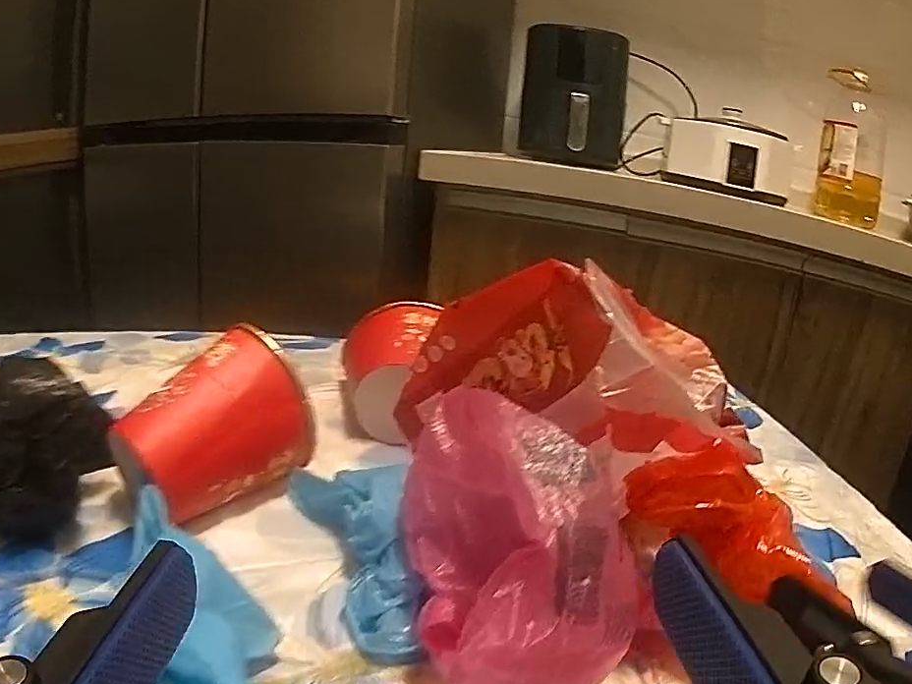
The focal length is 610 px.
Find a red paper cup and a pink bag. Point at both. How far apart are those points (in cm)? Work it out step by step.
Red paper cup: at (230, 424), depth ≈ 25.8 cm
Pink bag: at (520, 552), depth ≈ 15.0 cm
Offset in the image plane ≈ 11.2 cm
Depth offset = 25.8 − 15.0 = 10.8 cm
Total distance = √(offset in the image plane² + depth offset²) = √(11.2² + 10.8²) = 15.6 cm
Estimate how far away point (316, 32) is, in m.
0.80
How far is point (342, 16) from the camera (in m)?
0.78
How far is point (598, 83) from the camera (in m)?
1.10
